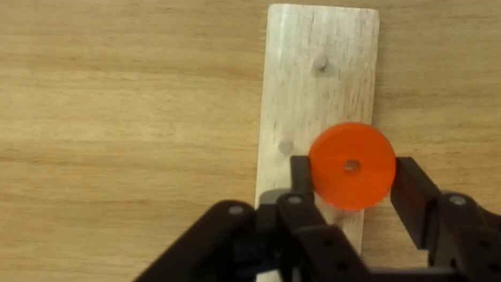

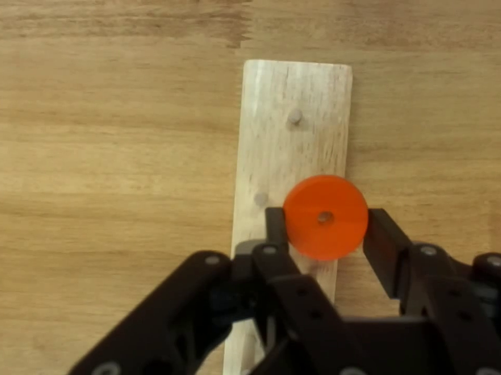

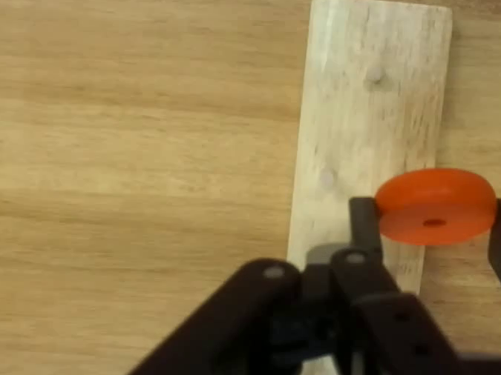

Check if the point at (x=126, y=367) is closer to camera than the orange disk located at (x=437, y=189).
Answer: Nope.
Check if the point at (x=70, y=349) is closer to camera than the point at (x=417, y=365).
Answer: Nope.
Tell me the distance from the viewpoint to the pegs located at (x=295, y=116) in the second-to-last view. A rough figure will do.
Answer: I'd say 187 mm.
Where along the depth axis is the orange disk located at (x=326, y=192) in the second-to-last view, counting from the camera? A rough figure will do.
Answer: 158 mm.
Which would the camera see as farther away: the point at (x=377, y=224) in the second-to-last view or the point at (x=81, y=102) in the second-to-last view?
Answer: The point at (x=81, y=102) in the second-to-last view is deeper.
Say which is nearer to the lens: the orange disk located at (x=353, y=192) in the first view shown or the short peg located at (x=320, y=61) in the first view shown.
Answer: It's the orange disk.
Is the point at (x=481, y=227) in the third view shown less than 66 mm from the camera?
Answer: Nope.
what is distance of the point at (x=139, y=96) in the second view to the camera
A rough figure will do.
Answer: 201 mm, roughly.
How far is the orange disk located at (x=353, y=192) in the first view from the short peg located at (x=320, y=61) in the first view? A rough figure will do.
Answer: ~65 mm
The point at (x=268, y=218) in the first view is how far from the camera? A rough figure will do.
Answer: The depth is 123 mm.
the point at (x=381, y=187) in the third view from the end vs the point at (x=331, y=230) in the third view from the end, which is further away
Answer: the point at (x=381, y=187) in the third view from the end
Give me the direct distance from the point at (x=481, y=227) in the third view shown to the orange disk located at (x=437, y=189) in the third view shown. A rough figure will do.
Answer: About 23 mm apart.
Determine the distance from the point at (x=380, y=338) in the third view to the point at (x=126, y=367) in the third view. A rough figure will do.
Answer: I get 177 mm.
